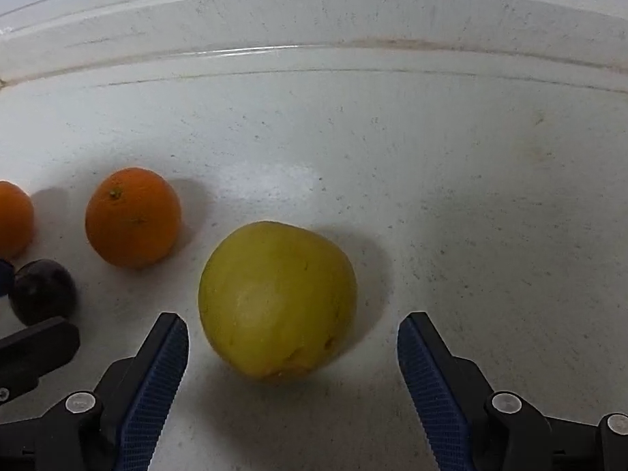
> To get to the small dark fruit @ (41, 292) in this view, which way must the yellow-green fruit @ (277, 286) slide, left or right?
left
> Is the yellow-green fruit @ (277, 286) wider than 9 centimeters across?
no
